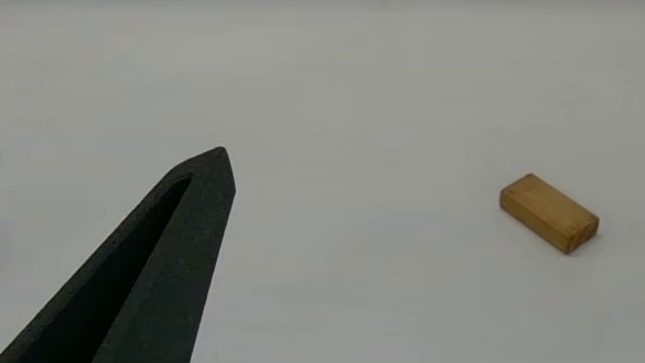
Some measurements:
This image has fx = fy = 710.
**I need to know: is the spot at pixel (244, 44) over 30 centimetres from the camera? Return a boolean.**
True

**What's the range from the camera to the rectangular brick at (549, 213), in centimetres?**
Its depth is about 41.7 centimetres.

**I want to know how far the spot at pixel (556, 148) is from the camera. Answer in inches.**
Its depth is about 19.2 inches.

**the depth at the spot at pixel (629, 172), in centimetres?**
Estimated at 45.9 centimetres.

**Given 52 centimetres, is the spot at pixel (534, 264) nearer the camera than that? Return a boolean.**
True

